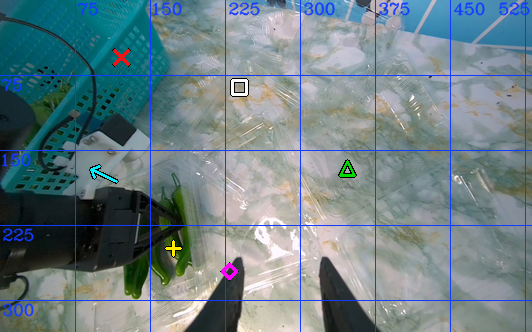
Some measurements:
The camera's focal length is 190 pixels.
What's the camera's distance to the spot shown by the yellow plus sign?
25.1 cm.
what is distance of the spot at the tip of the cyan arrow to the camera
19.3 cm.
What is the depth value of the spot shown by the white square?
32.7 cm.
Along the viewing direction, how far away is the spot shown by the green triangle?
26.0 cm.
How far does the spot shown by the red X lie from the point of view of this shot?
27.5 cm.
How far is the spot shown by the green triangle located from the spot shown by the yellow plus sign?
26.0 cm.
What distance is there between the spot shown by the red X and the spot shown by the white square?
17.5 cm.
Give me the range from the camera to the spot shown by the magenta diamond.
8.1 cm.
